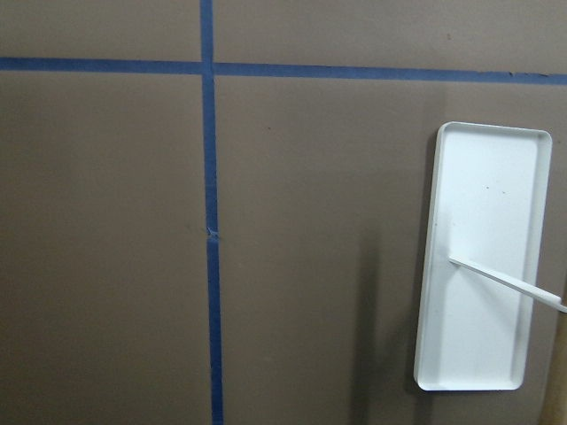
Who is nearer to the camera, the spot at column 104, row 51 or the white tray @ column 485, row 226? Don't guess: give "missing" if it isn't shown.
spot at column 104, row 51
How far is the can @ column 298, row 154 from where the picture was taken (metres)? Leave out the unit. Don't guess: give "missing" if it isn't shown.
missing
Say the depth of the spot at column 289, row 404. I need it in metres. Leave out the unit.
0.367
